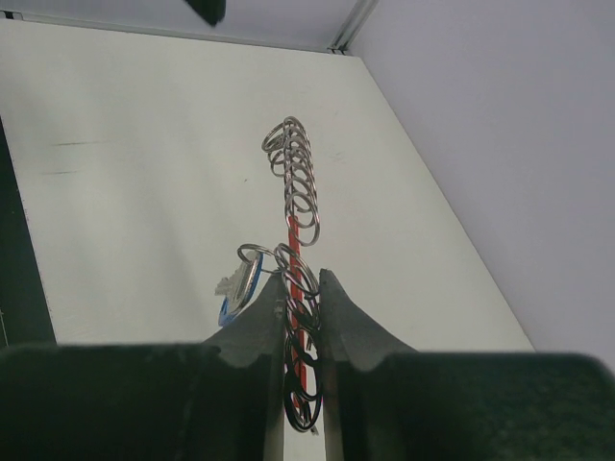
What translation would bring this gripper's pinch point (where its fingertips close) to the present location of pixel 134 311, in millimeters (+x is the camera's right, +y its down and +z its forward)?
(-188, 65, 254)

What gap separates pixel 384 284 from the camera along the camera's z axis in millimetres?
590

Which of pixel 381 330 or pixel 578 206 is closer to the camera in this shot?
pixel 381 330

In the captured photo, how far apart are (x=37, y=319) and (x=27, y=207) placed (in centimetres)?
12.5

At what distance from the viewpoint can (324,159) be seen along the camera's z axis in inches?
25.95

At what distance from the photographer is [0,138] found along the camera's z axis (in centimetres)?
42.2

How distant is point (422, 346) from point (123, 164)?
0.49 metres

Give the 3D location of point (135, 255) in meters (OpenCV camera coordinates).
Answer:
(-0.201, 0.024, 0.431)

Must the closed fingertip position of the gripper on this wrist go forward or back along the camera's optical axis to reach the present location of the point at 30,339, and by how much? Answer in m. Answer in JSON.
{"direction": "forward", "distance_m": 0.201}

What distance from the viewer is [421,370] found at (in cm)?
3.2

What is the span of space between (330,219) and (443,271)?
23.6 centimetres

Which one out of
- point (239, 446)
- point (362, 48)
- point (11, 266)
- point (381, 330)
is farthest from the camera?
point (362, 48)

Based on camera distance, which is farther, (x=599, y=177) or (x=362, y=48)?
(x=362, y=48)

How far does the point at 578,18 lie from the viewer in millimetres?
543

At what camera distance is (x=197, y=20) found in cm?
67.4

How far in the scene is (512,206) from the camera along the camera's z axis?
67.1cm

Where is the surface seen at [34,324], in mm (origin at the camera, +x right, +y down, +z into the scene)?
(-265, 86, 358)

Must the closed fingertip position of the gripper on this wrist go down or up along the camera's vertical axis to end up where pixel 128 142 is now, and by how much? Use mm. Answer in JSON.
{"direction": "up", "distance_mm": 140}

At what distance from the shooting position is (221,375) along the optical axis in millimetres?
41

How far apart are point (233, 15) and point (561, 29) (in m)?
0.56

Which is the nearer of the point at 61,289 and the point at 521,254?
the point at 61,289

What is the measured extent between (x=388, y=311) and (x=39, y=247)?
0.45 meters

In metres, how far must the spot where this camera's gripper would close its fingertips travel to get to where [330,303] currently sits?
0.04

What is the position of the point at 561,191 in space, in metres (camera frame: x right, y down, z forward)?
(0.412, -0.071, 0.604)

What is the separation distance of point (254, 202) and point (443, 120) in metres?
0.44

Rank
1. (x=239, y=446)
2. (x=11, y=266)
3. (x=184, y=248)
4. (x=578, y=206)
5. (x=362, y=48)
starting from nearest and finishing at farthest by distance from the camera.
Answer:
(x=239, y=446)
(x=11, y=266)
(x=184, y=248)
(x=578, y=206)
(x=362, y=48)

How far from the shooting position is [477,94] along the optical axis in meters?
0.68
